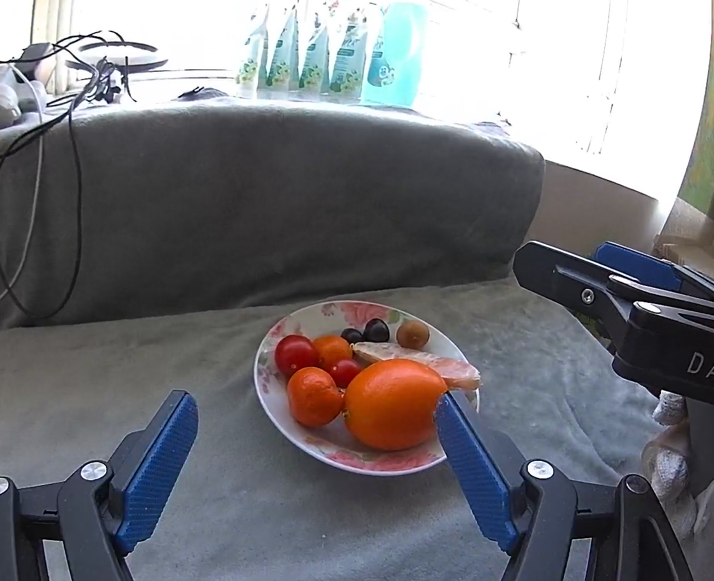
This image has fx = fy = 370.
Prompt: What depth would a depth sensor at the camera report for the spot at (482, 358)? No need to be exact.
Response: The spot at (482, 358) sits about 0.37 m away.

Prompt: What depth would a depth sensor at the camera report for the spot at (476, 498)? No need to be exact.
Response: The spot at (476, 498) sits about 0.08 m away.

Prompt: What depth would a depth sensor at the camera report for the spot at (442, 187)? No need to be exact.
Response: The spot at (442, 187) sits about 0.42 m away.

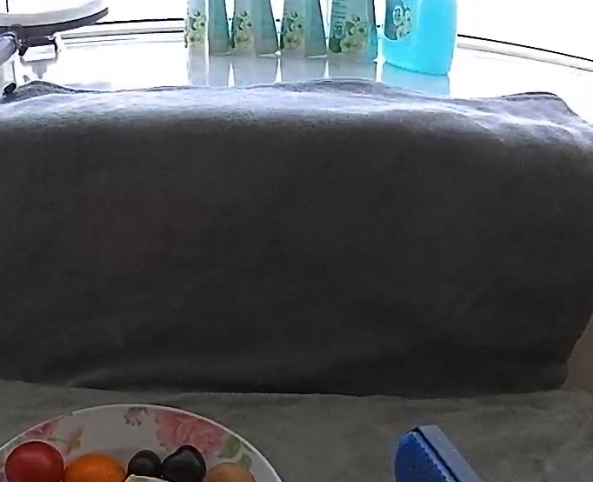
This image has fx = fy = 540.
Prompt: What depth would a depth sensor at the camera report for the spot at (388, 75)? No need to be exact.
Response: The spot at (388, 75) sits about 0.61 m away.

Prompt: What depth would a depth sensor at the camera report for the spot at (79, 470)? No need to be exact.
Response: The spot at (79, 470) sits about 0.25 m away.

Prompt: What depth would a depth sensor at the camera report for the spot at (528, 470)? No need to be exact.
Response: The spot at (528, 470) sits about 0.32 m away.

